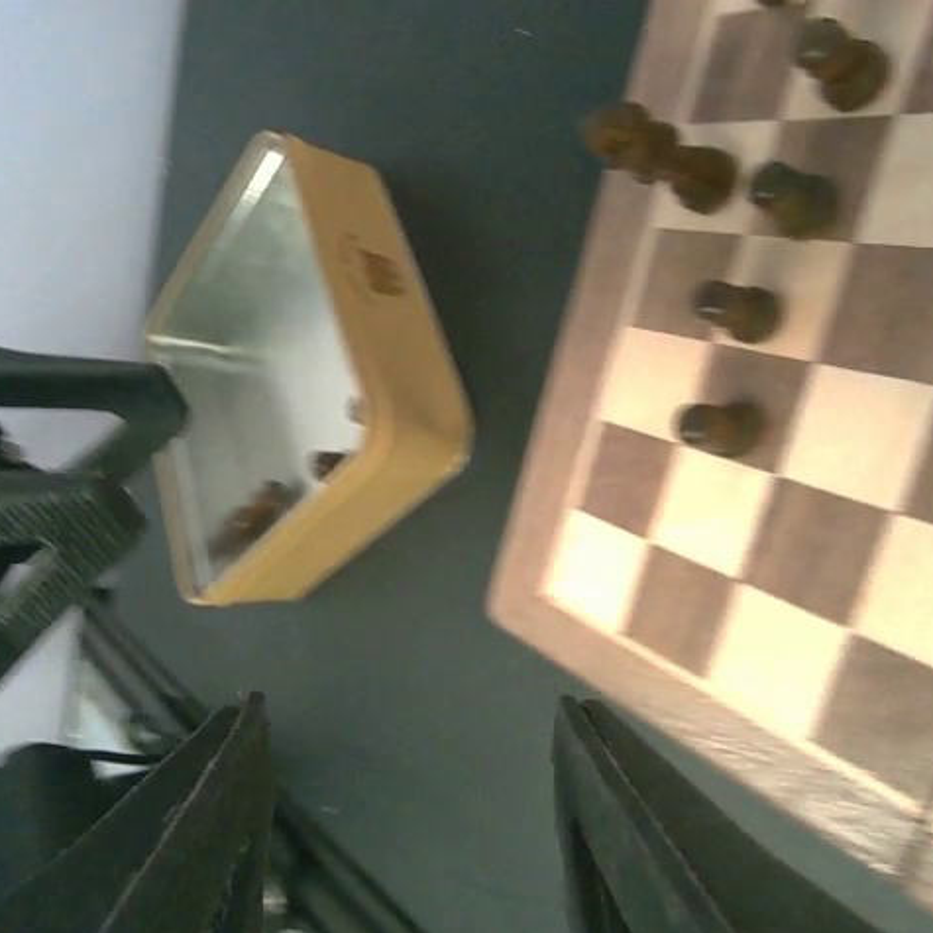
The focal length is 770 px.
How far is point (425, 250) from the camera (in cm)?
35.8
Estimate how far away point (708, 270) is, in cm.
22.1
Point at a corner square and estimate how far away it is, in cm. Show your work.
Pixel: (896, 712)
Edge pixels: (865, 770), (915, 663)
Span in the image = √((915 - 865)² + (770 - 663)²) = 118 px
True span ≈ 2.9 cm
Distance = focal length · true span / span in the image = 770 · 2.9 / 118 = 18.9 cm
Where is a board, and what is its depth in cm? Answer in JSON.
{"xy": [818, 588], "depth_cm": 19.3}
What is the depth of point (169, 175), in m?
0.607
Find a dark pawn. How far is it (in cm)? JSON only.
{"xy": [721, 431], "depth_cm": 19.7}
